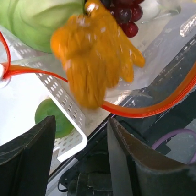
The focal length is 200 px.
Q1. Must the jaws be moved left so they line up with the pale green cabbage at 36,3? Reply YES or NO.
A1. YES

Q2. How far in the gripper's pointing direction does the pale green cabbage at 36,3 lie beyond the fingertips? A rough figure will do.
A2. ~8 centimetres

